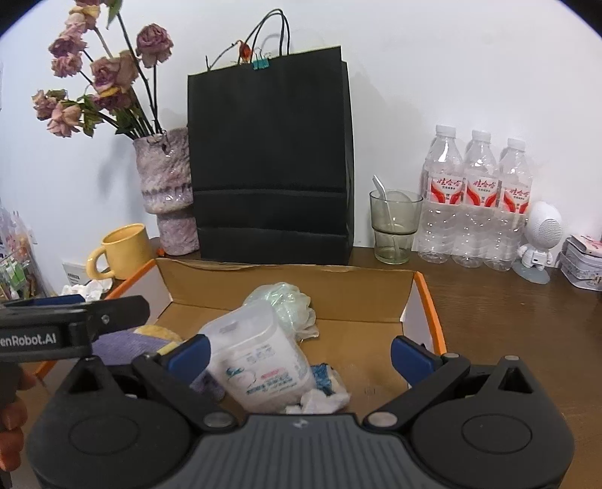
[INFO] camera depth of the spot at <468, 237>: 0.40 m
[INFO] greater camera distance (the spot at <357, 208>, the spot at <509, 299>): the spot at <357, 208>
[INFO] distance from camera to the spot at <437, 208>: 0.39 m
